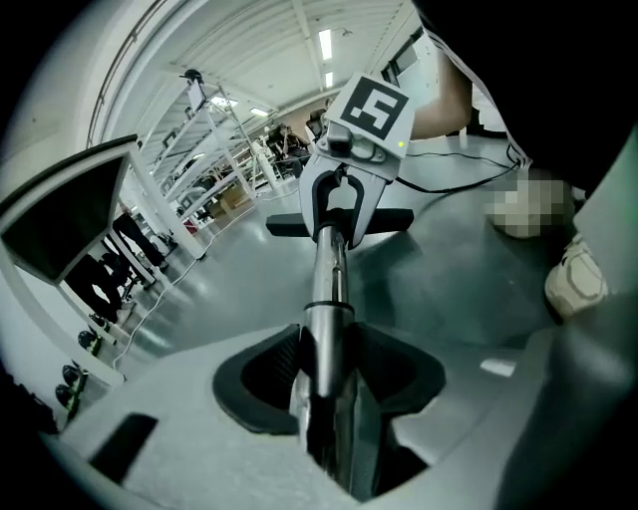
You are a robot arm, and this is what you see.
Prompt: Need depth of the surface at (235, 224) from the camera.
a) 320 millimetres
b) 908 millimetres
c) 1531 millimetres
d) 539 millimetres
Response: b)

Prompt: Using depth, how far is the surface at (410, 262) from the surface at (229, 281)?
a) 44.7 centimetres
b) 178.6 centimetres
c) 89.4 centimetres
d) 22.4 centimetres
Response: a)

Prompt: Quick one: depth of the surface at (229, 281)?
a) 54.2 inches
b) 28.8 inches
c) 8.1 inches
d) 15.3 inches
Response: d)

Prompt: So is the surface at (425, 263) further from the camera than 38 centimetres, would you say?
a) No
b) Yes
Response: a)

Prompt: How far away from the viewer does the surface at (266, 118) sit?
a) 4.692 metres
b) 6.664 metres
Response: a)

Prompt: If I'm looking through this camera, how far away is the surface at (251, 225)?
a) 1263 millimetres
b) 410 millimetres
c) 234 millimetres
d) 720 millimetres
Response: d)

